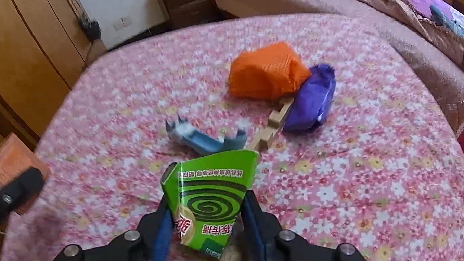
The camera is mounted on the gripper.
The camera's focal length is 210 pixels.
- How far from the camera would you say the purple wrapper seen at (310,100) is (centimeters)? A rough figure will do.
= 15
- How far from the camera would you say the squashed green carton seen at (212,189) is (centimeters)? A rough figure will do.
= 11
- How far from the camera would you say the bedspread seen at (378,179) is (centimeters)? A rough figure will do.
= 11
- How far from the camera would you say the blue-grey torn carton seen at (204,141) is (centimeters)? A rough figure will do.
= 16
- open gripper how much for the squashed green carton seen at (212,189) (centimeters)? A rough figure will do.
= 5
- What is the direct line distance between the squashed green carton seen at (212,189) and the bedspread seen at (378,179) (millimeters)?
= 122
